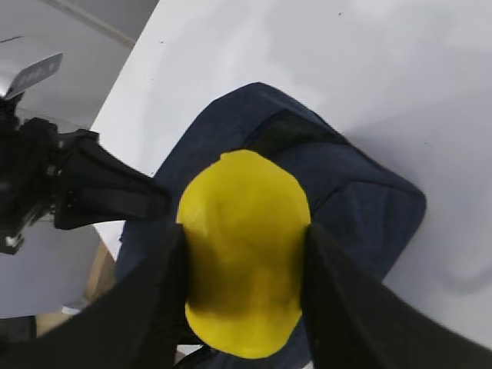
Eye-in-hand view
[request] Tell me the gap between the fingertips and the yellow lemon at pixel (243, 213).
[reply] 2.0 cm
